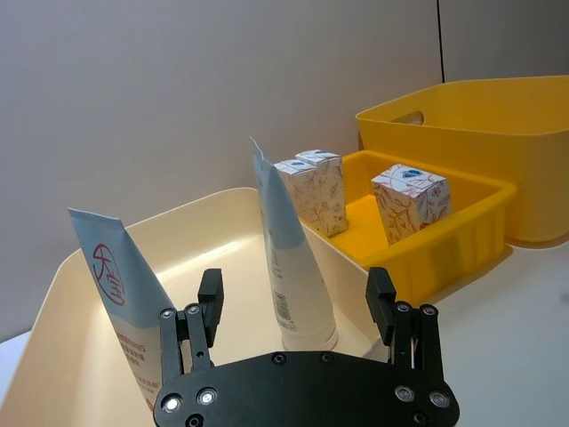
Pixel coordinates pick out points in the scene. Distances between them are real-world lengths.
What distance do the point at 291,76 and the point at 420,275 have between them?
320mm

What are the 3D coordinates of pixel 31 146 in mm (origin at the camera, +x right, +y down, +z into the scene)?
(-283, -77, 389)

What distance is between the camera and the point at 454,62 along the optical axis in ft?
1.880

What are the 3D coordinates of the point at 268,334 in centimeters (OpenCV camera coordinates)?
(-1.4, 11.2, 33.0)

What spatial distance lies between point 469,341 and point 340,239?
199mm

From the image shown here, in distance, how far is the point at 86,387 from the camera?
308mm

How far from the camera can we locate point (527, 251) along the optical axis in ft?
1.116

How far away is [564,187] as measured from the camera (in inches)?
11.92

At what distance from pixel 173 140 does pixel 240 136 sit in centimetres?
8.8

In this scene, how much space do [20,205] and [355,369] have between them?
0.440m

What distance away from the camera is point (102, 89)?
0.398m

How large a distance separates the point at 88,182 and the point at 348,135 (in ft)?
1.202

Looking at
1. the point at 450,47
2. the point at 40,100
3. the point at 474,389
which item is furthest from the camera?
the point at 450,47

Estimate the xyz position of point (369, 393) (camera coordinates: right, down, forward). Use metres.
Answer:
(0.027, 0.056, 0.108)

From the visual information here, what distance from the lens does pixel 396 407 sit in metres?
0.104

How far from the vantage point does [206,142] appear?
1.514 ft

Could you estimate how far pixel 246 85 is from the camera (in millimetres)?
458

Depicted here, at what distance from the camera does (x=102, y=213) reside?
0.438 m

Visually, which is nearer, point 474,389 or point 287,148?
point 474,389

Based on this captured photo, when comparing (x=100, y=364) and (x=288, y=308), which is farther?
(x=100, y=364)

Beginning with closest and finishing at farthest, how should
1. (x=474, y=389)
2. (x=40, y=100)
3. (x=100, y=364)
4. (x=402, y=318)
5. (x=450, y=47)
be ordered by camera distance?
(x=402, y=318), (x=474, y=389), (x=100, y=364), (x=40, y=100), (x=450, y=47)

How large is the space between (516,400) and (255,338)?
205 millimetres

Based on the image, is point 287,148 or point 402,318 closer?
point 402,318
